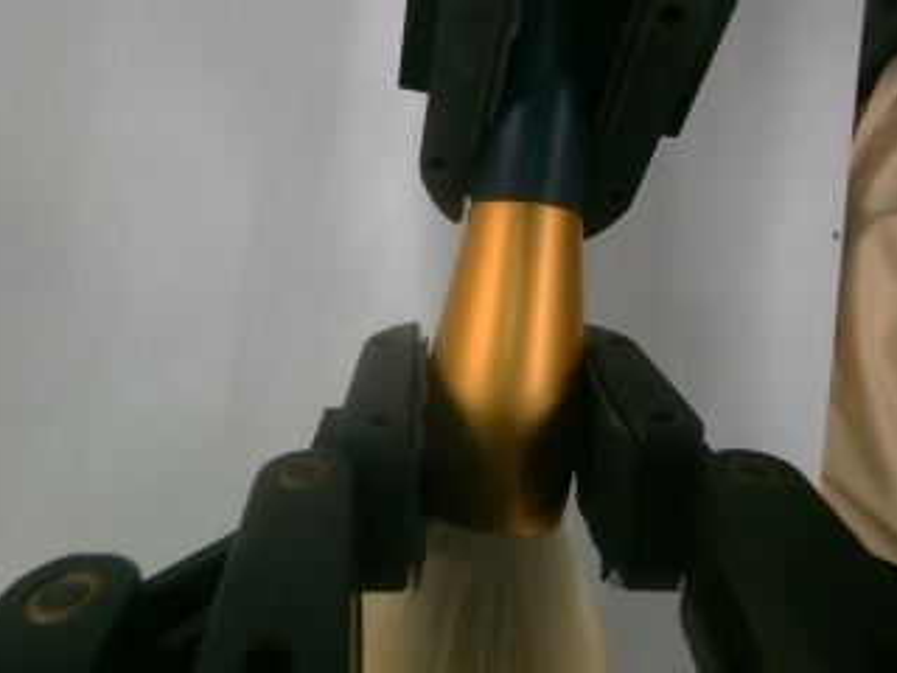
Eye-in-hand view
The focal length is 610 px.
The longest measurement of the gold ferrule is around four centimetres.
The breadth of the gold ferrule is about two centimetres.
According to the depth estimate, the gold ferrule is seven centimetres from the camera.
